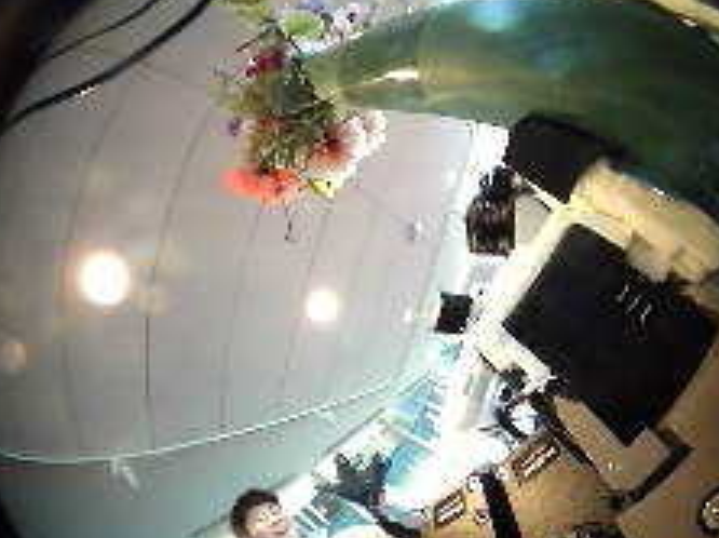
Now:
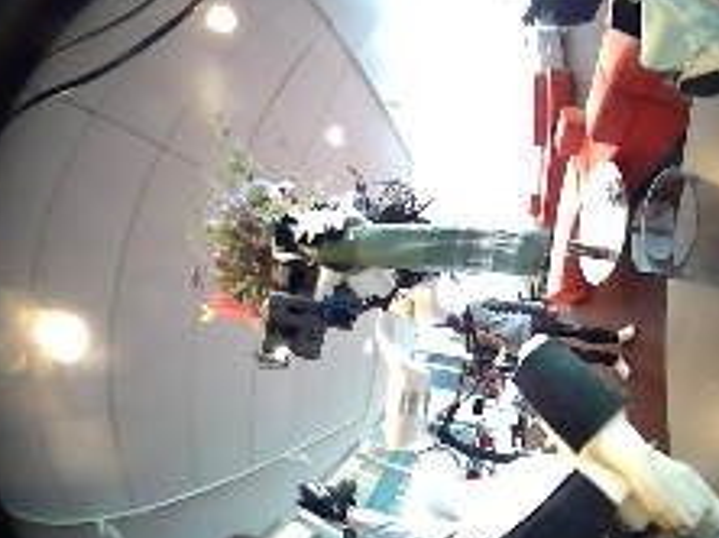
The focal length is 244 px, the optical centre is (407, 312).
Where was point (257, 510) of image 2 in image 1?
[276, 462]
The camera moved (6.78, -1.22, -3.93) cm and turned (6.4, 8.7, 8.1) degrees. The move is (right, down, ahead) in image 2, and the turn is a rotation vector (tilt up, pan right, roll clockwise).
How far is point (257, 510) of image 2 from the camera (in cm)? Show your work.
Same point in image 1: (276, 462)
Lens distortion: too large to triangulate
Depth by eye: about 159.4 cm
